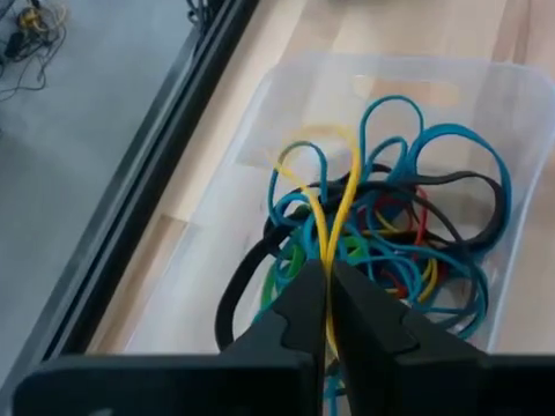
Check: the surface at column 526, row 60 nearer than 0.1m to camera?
No.
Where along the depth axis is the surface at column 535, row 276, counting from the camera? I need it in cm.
The surface at column 535, row 276 sits about 18.4cm away.
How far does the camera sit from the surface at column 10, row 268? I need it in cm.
It's roughly 170.2cm from the lens.
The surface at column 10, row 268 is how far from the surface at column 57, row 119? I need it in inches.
About 32.0in, straight-line.
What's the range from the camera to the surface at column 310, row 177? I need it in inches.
Roughly 10.2in.
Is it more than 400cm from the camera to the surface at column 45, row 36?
No.
